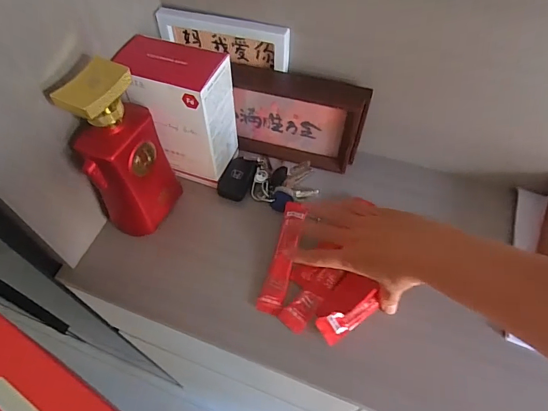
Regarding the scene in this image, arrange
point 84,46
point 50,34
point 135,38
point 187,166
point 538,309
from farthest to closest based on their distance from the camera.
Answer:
point 187,166
point 135,38
point 84,46
point 50,34
point 538,309

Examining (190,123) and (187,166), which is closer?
(190,123)

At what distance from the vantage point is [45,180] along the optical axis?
1.212 feet

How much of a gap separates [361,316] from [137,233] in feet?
0.960

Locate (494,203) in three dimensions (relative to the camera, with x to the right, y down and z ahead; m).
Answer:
(0.296, -0.002, 0.531)

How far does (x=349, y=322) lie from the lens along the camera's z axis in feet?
1.401

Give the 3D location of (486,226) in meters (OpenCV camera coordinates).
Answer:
(0.279, 0.028, 0.520)

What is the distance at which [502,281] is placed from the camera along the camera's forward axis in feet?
0.953

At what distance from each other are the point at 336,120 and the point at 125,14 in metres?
0.281

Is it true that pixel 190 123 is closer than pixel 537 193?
Yes

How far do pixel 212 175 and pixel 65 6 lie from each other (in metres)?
0.244

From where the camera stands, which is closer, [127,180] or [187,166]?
[127,180]

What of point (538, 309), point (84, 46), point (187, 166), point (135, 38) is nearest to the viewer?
point (538, 309)

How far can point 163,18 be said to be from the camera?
0.476 meters

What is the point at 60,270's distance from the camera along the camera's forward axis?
0.455m

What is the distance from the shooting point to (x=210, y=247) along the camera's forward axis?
0.490 metres

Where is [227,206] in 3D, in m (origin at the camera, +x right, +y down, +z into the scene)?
(-0.065, 0.001, 0.514)

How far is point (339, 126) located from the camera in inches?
19.45

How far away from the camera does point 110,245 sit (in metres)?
0.482

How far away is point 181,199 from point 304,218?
170 millimetres

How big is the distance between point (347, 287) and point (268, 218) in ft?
0.443

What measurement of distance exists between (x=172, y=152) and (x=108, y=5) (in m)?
0.179

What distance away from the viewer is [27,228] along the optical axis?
37.4 centimetres
